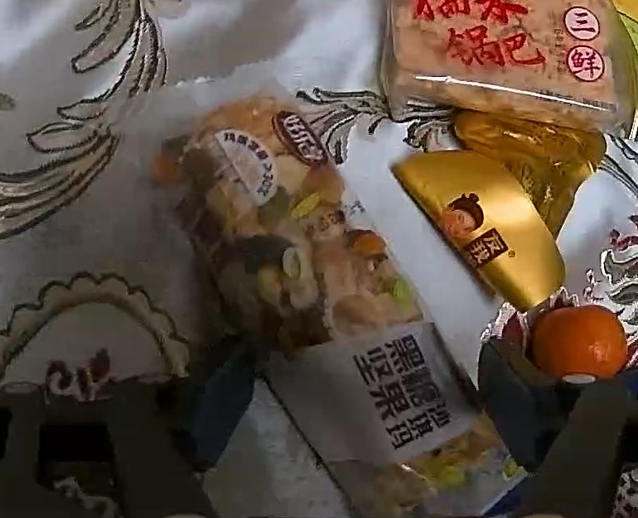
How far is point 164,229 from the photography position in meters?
0.161

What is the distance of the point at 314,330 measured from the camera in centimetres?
14.3

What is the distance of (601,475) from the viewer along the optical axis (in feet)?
0.227

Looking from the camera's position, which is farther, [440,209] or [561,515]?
[440,209]

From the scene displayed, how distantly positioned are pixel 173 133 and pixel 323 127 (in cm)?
5.6

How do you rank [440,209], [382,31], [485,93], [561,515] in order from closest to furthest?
[561,515]
[440,209]
[485,93]
[382,31]

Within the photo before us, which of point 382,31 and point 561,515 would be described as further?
point 382,31

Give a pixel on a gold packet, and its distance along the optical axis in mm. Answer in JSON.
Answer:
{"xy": [486, 226], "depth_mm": 192}

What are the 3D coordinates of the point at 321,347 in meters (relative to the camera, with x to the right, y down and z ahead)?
(0.000, 0.020, 0.142)

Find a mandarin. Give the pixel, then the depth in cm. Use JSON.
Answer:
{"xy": [579, 339], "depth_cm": 19.2}

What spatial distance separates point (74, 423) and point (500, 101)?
0.621ft

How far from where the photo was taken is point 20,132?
0.503 ft

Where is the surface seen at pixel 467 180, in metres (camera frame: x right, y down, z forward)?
(0.049, -0.026, 0.198)

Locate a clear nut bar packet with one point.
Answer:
(312, 259)

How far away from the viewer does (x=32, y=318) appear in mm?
140

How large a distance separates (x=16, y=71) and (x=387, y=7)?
0.158 m

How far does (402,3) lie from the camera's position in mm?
221

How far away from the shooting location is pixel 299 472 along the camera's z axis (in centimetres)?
16.2

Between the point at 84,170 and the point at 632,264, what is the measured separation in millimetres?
202

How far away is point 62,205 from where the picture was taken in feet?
0.496

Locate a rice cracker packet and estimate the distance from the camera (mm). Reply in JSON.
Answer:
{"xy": [503, 35], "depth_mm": 222}
